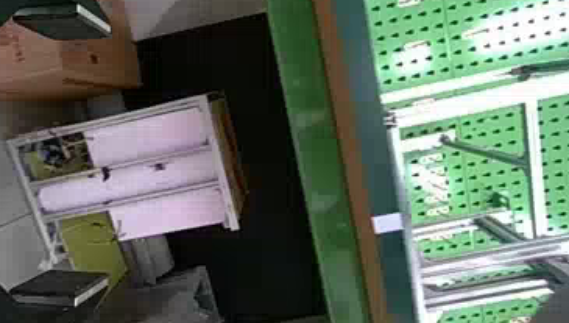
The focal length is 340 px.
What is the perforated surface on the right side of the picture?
It is a green panel with rows of small holes, like a pegboard.

Which one is closer up, the cardboard box seen at (61, 58) or the point seen at (222, 164)?
the cardboard box

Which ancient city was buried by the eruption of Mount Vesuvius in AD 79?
Pompeii

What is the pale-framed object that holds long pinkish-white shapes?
It looks like a rack or shelf unit with a light-coloured frame.

camera distance: the spot at pixel (487, 295) less than the spot at pixel (134, 30)?
yep

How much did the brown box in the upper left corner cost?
The photo can't show what the box cost, so I can't tell.

